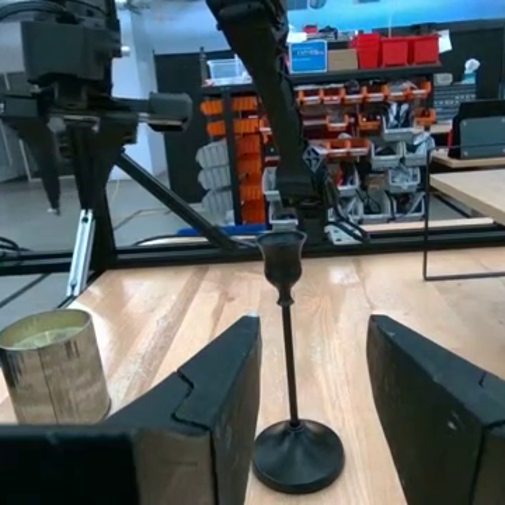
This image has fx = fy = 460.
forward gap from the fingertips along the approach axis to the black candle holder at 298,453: 15.3 cm.
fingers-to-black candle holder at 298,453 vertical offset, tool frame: Down 18.6 cm.
